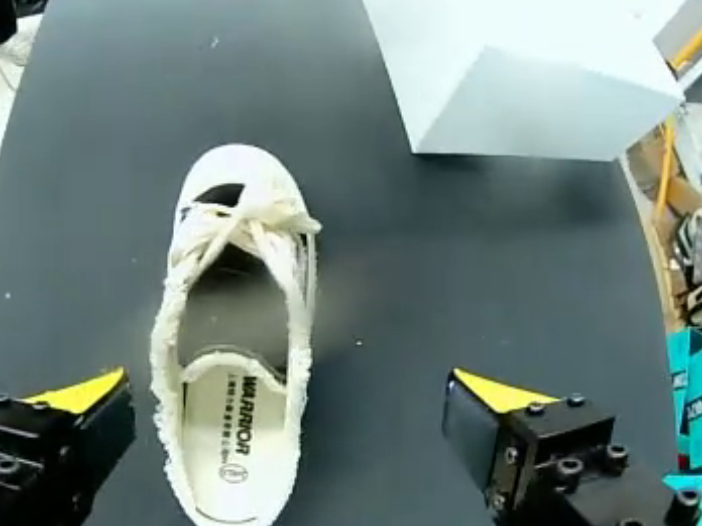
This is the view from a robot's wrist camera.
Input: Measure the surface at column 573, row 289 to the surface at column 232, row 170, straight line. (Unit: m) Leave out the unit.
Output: 0.328
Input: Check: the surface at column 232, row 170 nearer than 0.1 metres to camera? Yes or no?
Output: no
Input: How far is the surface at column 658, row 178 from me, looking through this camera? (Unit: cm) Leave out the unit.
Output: 151.7
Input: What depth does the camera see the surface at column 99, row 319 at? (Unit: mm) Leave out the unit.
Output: 263
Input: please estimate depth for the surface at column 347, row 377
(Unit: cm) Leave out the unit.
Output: 30.0
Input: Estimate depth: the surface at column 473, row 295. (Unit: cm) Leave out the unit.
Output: 34.5
